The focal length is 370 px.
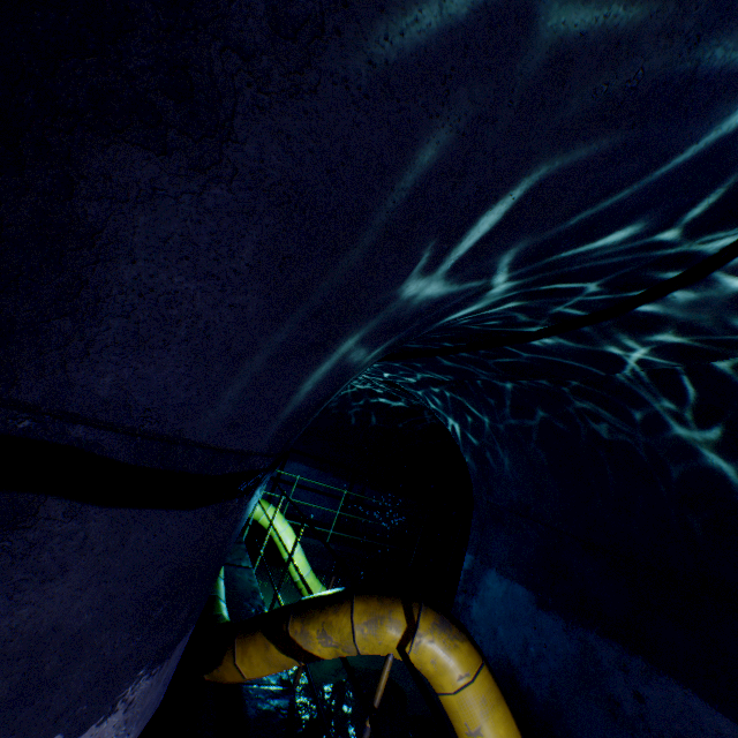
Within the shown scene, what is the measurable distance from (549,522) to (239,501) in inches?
202

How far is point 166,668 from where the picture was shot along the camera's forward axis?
1.57m

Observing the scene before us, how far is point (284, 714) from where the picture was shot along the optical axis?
3.23m

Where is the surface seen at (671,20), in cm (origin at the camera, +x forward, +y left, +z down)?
(85, -70, -80)

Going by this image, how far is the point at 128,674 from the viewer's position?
1.28 meters

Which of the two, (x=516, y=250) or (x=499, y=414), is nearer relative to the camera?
(x=516, y=250)

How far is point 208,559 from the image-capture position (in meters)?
1.50

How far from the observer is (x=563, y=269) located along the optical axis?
1.88 m

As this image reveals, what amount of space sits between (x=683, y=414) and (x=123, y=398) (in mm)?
4122

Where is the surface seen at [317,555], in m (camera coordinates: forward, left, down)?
(8.69, 1.21, 4.38)

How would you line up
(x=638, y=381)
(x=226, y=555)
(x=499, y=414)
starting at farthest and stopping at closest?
(x=499, y=414), (x=638, y=381), (x=226, y=555)

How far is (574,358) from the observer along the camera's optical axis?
325cm

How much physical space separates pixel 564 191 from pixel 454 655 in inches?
111

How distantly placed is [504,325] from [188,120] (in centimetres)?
294

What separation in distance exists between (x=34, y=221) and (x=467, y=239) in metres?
1.17

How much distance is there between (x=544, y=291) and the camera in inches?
86.7

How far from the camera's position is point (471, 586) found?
19.9ft

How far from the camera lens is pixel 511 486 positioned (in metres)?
5.89

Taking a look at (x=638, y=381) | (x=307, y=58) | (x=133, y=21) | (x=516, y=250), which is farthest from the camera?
(x=638, y=381)

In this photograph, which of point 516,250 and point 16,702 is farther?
point 516,250

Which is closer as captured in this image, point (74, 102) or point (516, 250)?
point (74, 102)

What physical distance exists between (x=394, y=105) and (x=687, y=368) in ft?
10.5

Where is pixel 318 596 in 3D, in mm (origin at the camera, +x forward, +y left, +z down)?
(2863, 389, 1767)
